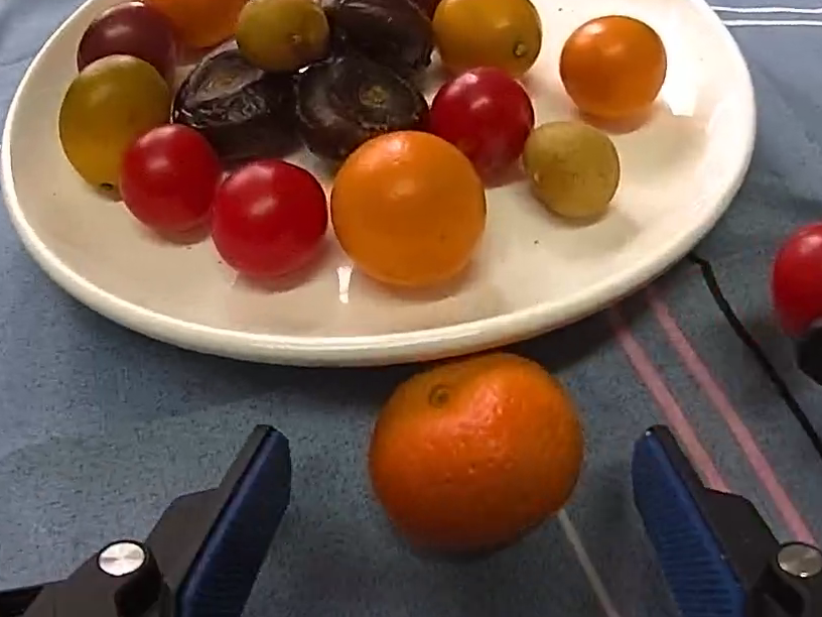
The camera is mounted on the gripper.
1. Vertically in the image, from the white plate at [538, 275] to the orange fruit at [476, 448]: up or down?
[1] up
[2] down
2
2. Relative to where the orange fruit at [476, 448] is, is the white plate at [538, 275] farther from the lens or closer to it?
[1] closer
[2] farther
2
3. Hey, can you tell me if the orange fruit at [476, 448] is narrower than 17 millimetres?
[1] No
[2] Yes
1
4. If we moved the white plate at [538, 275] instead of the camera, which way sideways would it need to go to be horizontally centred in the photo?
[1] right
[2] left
2
